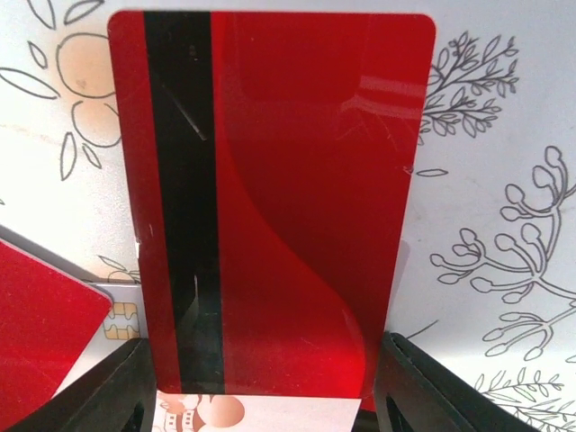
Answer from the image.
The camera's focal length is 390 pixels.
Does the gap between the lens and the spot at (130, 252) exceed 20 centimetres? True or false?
False.
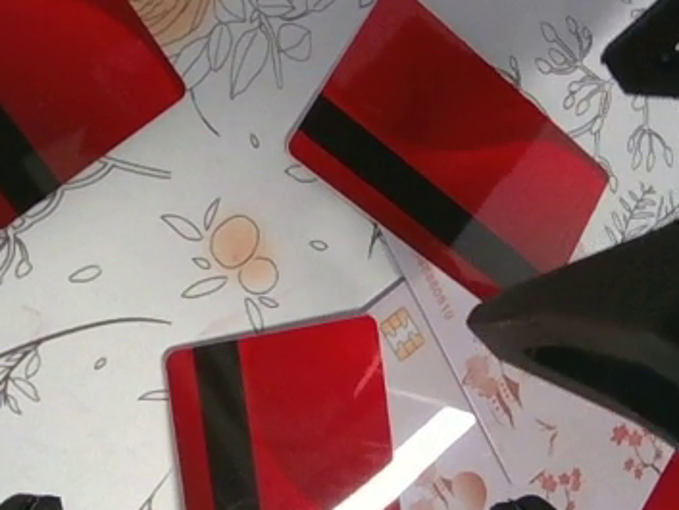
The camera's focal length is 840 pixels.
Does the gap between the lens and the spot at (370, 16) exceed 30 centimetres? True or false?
False.
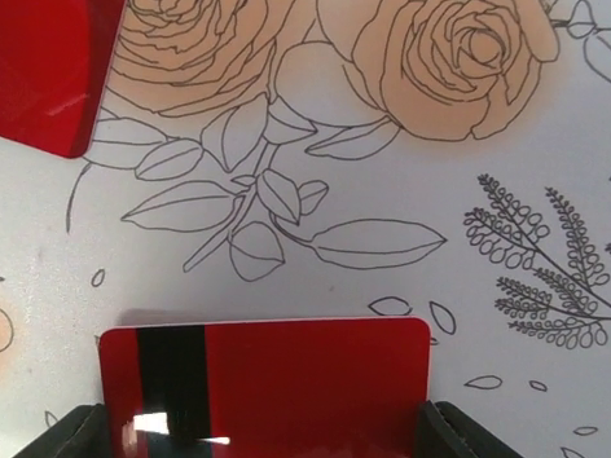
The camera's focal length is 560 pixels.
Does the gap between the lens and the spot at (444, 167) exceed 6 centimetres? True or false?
True.
